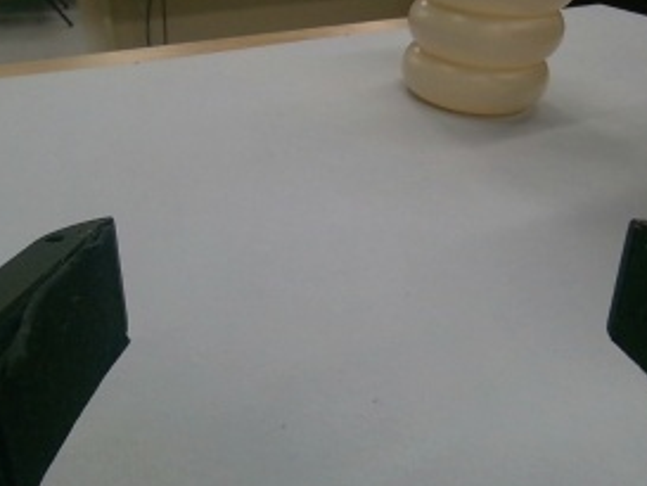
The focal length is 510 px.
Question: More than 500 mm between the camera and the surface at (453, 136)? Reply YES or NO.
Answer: NO.

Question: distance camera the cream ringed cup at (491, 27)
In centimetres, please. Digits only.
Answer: 31.0

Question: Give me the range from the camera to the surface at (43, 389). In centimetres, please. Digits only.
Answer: 6.9

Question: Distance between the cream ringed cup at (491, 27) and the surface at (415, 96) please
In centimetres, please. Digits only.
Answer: 7.5

